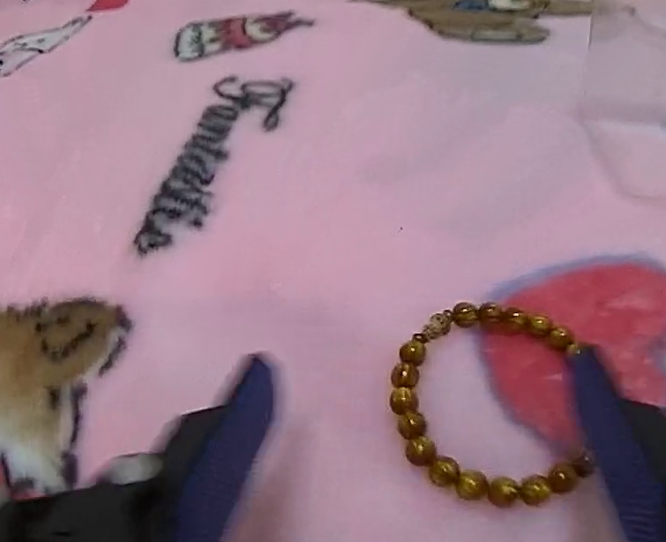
Q1. Depth-wise, the surface at (82, 138) or the surface at (325, 204): which comes first?
A1. The closer one is the surface at (325, 204).

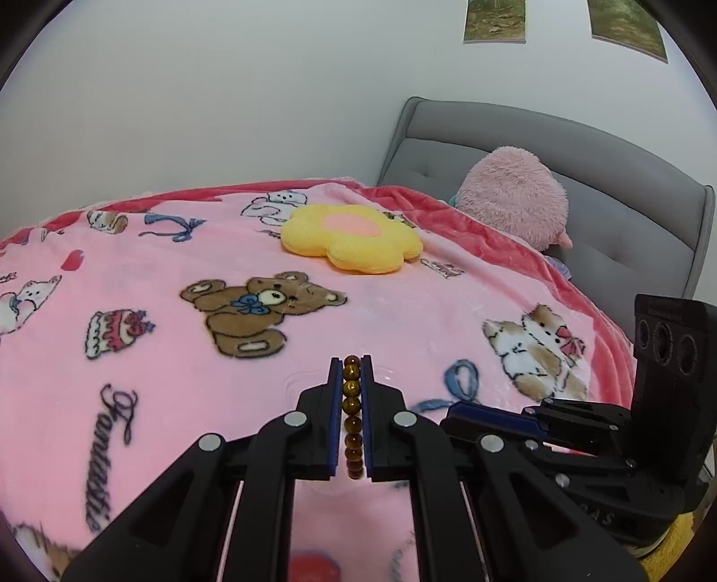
Q2. Depth-wise, the surface at (212, 340) or the surface at (198, 158): which comes first?
A2. The closer one is the surface at (212, 340).

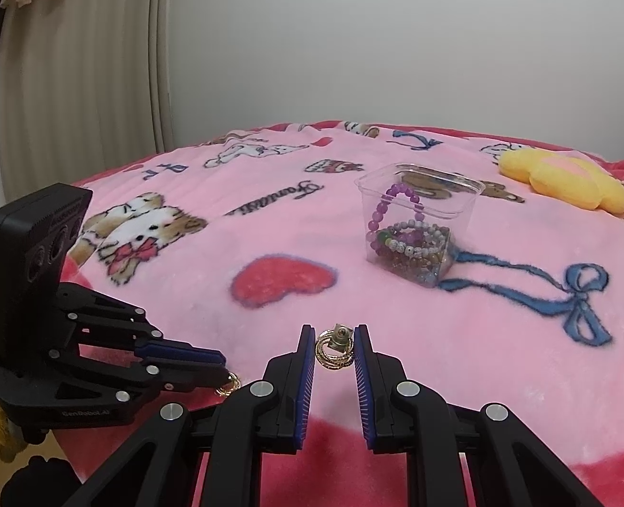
Q3. Depth-wise, the surface at (98, 125) or the surface at (557, 205): which comes first?
A3. The closer one is the surface at (557, 205).

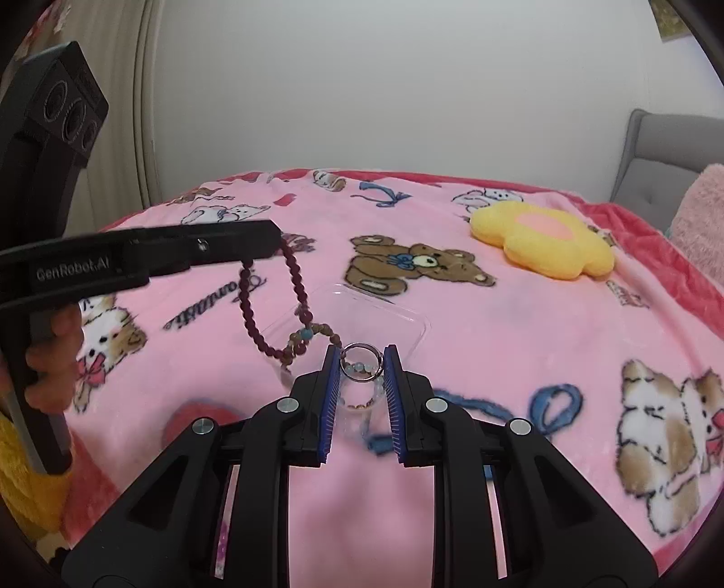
Q4. Depth-wise, the surface at (331, 371) or the surface at (450, 158): which comes first?
A4. The closer one is the surface at (331, 371).

